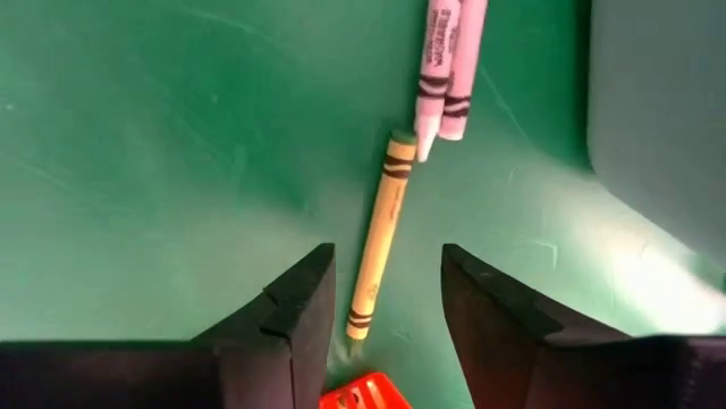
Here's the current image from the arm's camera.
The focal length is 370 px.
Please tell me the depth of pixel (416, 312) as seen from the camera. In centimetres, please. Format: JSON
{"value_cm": 15.7}

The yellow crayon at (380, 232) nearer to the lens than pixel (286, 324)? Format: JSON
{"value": false}

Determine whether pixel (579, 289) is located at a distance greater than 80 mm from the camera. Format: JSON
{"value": true}

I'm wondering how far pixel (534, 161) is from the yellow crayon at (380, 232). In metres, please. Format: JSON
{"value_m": 0.068}

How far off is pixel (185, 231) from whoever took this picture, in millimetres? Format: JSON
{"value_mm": 111}

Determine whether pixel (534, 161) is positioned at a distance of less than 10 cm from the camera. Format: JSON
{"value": false}

